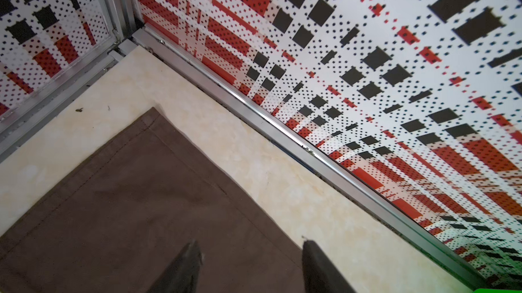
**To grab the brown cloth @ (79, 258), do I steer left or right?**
Should be left.

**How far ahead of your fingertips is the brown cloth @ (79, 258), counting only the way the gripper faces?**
7 cm.

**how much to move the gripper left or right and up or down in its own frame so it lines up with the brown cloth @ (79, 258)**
It's 18 cm left and 11 cm down.

